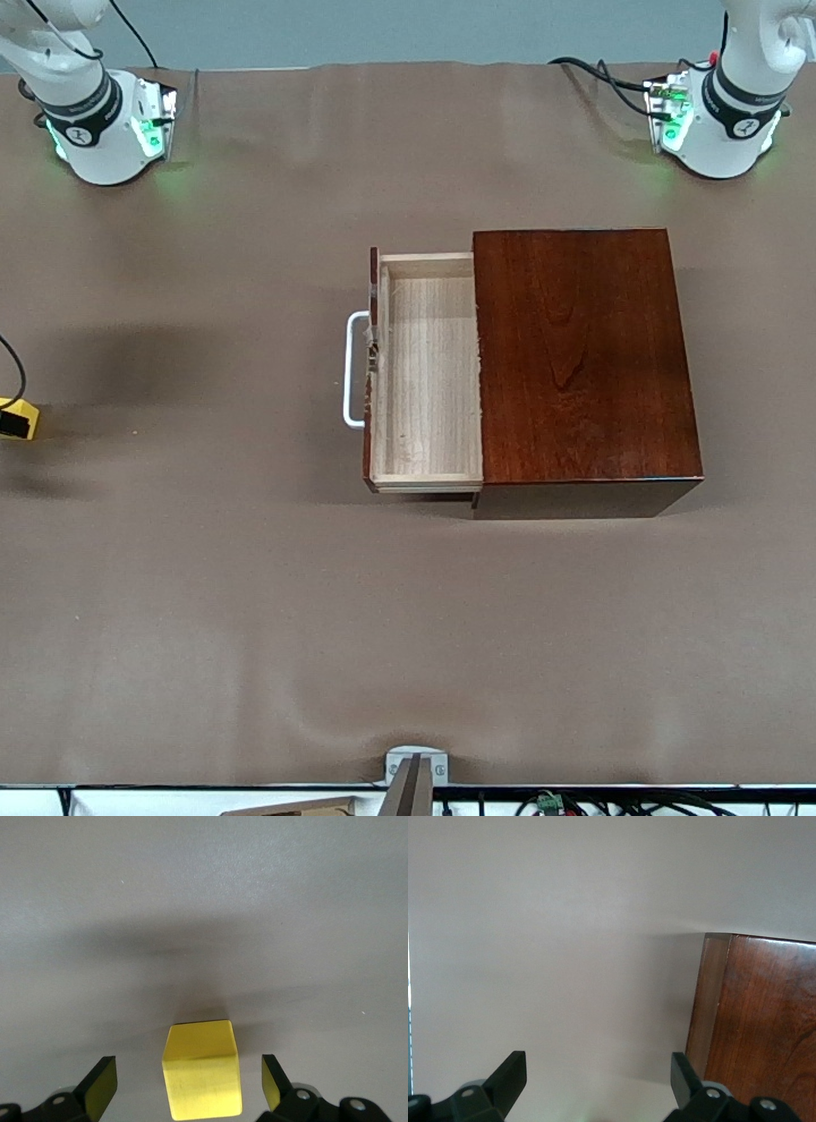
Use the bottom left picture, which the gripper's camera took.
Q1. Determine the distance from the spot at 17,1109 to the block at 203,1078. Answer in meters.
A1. 0.099

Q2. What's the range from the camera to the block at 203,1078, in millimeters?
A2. 162

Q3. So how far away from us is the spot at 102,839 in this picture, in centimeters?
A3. 16.6

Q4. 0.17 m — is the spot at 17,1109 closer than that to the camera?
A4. Yep.

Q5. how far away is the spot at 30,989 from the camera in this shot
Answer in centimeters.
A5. 19.5

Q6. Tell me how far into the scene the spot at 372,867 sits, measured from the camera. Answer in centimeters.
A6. 16.9

